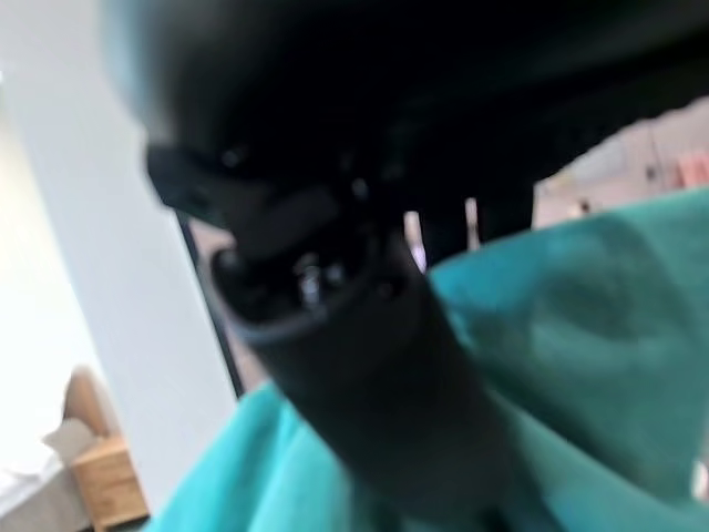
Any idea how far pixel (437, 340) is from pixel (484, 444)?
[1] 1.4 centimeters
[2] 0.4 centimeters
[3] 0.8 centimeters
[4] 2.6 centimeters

[4]

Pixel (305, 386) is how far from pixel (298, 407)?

0.6 centimeters

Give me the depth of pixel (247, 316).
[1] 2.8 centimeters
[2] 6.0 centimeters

[2]

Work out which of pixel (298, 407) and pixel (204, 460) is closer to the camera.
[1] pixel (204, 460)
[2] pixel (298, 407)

[2]

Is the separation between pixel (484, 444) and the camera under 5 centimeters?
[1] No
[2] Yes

[1]

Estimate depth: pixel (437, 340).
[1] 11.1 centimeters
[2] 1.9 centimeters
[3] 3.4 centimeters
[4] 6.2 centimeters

[4]

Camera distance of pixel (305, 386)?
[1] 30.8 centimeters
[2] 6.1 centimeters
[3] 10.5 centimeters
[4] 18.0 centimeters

[2]

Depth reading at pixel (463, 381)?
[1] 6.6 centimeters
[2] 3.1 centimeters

[1]

